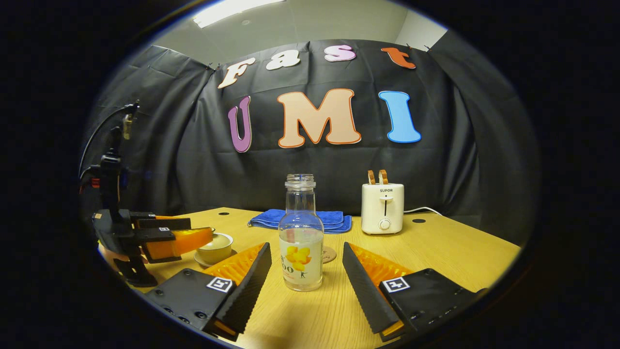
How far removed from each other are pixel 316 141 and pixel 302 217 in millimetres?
519

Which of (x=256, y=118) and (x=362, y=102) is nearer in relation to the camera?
(x=362, y=102)

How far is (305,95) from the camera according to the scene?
0.643 m

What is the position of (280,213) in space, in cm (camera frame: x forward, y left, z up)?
(62.3, 12.7, -16.7)

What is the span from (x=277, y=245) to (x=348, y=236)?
0.206m

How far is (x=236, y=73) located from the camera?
2.500ft

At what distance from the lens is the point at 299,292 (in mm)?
178

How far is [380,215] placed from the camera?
383mm

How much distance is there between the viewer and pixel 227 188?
778 mm

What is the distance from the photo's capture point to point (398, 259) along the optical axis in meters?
0.241

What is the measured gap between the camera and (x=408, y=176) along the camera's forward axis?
56.1 centimetres

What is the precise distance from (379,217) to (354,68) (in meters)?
0.796

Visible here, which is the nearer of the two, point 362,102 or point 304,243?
point 304,243

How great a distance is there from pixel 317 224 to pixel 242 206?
701 mm

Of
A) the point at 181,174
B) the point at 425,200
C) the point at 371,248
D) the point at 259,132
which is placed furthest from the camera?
the point at 181,174

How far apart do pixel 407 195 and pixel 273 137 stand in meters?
0.674

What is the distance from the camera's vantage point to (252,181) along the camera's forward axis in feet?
2.411

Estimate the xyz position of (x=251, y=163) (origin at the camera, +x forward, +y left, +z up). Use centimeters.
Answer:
(72.8, 29.9, 8.5)

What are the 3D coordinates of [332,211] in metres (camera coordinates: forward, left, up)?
(0.649, -0.091, -0.160)

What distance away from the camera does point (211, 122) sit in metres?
0.790

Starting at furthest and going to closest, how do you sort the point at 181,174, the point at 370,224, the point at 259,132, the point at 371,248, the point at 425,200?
the point at 181,174 → the point at 259,132 → the point at 425,200 → the point at 370,224 → the point at 371,248

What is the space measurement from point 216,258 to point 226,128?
81.1cm
